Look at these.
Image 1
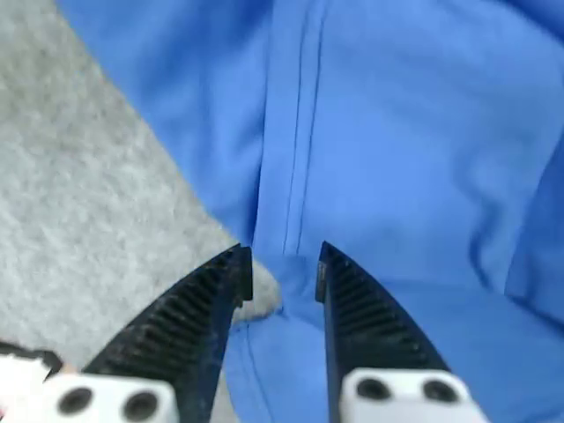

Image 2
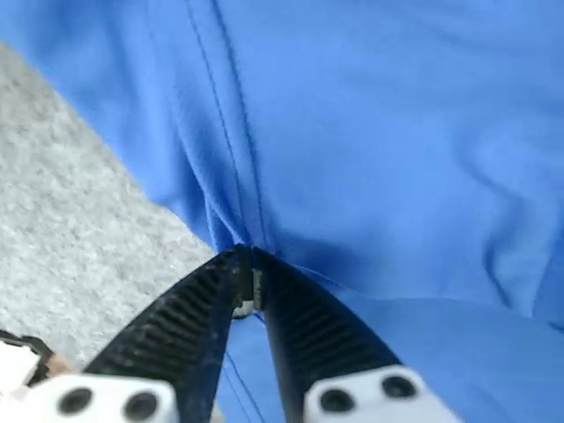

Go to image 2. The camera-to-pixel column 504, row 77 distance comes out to 3.7 inches.
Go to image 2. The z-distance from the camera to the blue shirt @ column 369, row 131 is 4.1 inches.
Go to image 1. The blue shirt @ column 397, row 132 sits 5.7 inches from the camera.
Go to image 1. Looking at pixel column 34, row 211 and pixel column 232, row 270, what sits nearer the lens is pixel column 232, row 270.
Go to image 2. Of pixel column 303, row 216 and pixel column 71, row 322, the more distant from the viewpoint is pixel column 71, row 322.
